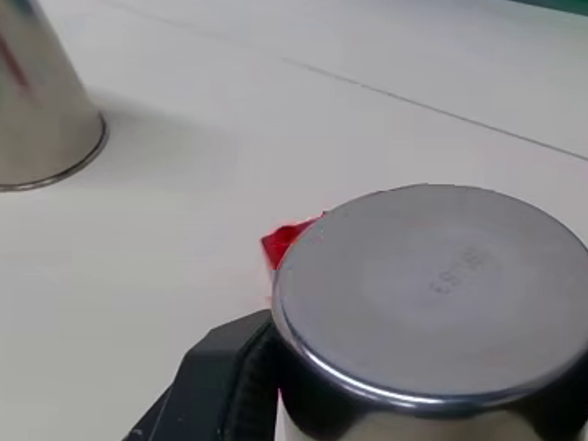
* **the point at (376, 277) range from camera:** 9.4 cm
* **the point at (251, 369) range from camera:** 8.2 cm
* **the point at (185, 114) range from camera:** 29.3 cm
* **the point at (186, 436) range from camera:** 6.8 cm
